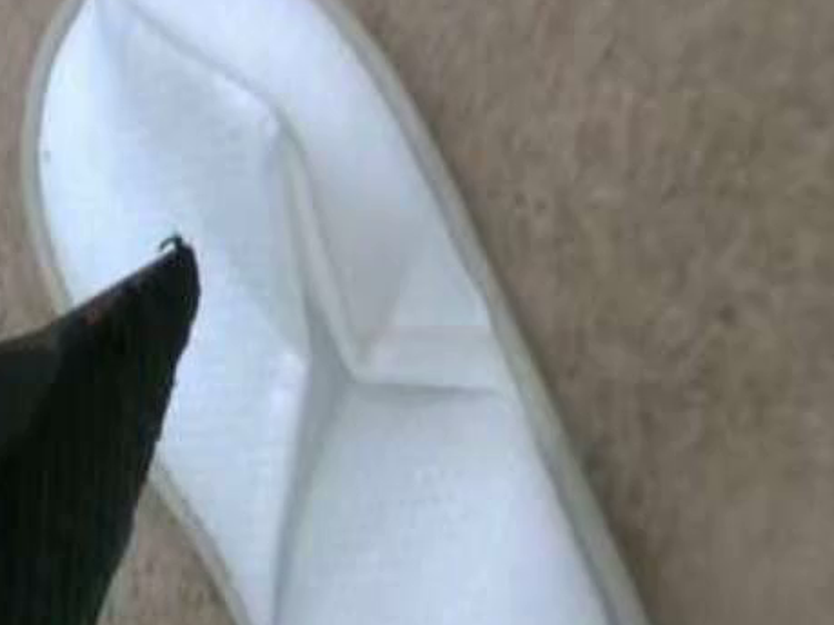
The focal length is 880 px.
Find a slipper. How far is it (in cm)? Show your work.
Position in the image: (375, 484)
Endpoints: (176, 514), (523, 341)
Span in pixels = sqrt((523 - 176)^2 + (514 - 341)^2) = 388 px
Actual span ≈ 9.4 cm
Distance from the camera = focal length * actual span / span in pixels = 880 * 9.4 / 388 = 21.3 cm
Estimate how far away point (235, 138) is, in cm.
21.2
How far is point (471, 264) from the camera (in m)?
0.219
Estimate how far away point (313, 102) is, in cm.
23.2
